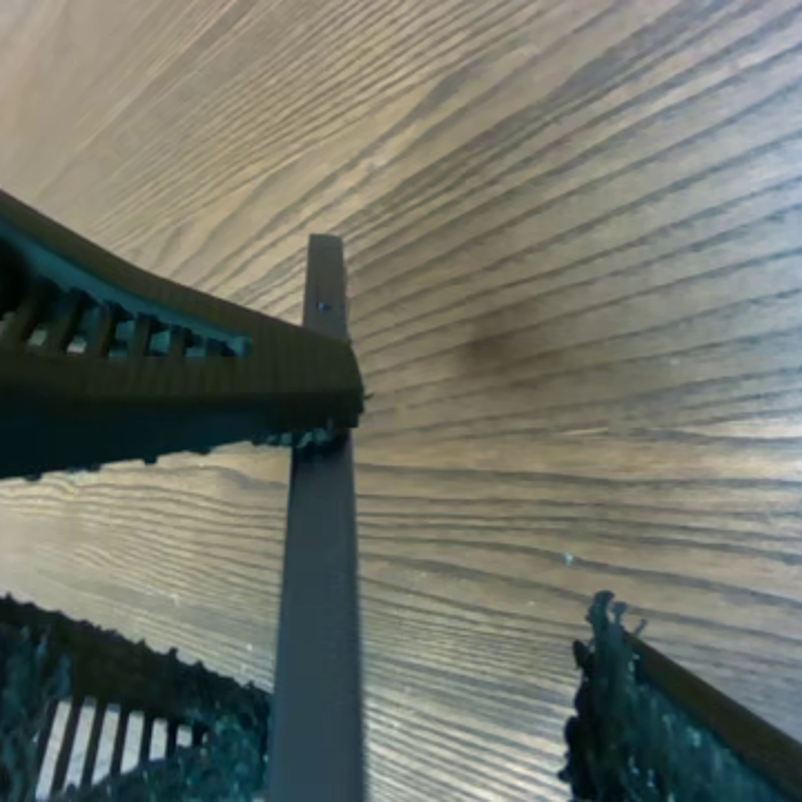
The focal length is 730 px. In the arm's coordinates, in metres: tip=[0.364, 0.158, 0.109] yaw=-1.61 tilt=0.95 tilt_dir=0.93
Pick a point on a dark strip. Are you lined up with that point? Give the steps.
Dark strip: pixel (315, 749)
Going straight down, the gripper lands at: (696, 560)
Offset right in the picture ≈ 0.028 m (as if seen from straight overhead; perspective puts the point's pixel left of the landing spot)
Offset up in the picture ≈ 0.004 m
Picture right, in the arm's axes = (cos(yaw), sin(yaw)) = (cos(-1.61), sin(-1.61)) = (-0.039, -0.999)
Picture up, in the arm's axes = (-sin(yaw), cos(yaw)) = (0.999, -0.039)
Move = offset right × picture right + offset up × picture up = 0.028 × (-0.039, -0.999) + 0.004 × (0.999, -0.039) = (0.003, -0.028) m
Target = tip + move = (0.364, 0.158) + (0.003, -0.028) = (0.367, 0.130) m
Length of the move = √(0.003² + (-0.028)²) = 0.028 m
Lined up (within 0.02 m)? 0.028 ≥ 0.02, so no
